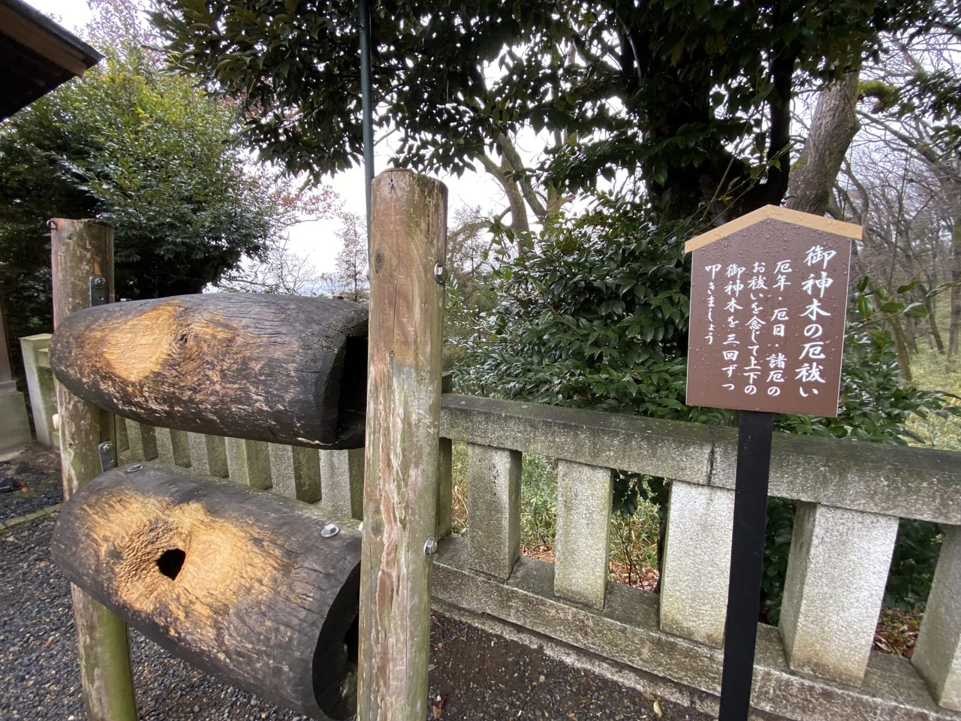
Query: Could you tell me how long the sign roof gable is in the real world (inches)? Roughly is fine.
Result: 15
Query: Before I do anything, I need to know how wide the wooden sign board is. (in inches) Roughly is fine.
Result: 13
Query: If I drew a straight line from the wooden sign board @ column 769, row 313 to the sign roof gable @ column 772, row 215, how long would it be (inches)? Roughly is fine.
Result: 8
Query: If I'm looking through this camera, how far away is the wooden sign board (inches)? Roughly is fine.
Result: 42
